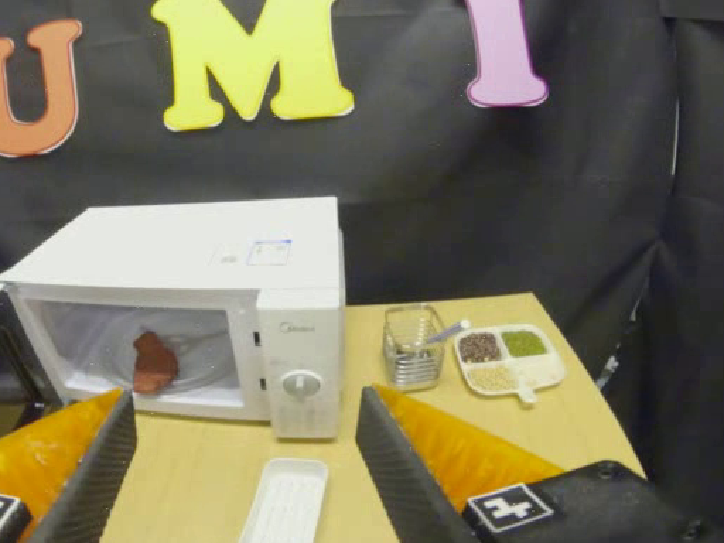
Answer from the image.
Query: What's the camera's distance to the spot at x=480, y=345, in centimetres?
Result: 75.1 cm or so.
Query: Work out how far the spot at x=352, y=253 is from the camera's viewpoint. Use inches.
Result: I'd say 37.2 in.
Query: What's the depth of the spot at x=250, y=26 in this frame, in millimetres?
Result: Its depth is about 720 mm.
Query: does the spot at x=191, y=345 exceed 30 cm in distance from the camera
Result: Yes.
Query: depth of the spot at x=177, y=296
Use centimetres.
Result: About 45.6 cm.
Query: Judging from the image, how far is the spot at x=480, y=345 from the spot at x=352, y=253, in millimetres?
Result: The distance is about 350 mm.
